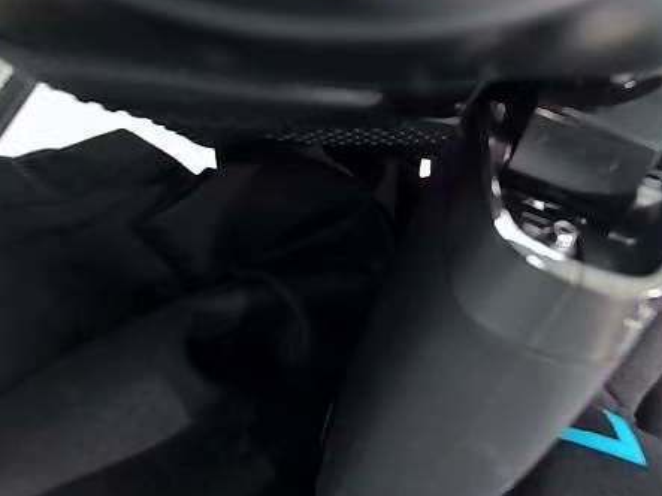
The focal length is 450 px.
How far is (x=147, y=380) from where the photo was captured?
0.082 m

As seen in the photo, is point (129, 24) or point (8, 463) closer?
point (129, 24)

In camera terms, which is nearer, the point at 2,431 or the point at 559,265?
the point at 559,265

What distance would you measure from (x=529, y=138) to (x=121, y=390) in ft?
0.250

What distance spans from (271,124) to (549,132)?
0.129 feet

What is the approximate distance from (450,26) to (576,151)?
0.023 m

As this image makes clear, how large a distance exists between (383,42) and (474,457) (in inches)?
2.23

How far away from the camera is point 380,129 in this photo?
0.069 meters

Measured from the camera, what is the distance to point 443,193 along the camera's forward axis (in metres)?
0.061

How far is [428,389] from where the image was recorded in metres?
0.062

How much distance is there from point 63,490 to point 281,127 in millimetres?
67

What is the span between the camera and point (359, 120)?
0.218 feet

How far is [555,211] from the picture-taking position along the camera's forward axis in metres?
0.059

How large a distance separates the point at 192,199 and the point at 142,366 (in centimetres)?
3.4

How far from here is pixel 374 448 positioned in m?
0.068

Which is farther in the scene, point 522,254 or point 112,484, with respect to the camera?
point 112,484

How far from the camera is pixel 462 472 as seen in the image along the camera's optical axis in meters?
0.065

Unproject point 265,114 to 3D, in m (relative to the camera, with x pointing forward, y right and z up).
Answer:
(0.065, -0.009, 0.019)

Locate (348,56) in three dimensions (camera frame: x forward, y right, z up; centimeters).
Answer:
(5.3, 0.2, 2.3)

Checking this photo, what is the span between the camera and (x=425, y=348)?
0.198ft

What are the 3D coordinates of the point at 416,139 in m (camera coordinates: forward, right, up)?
(0.072, 0.014, 0.018)
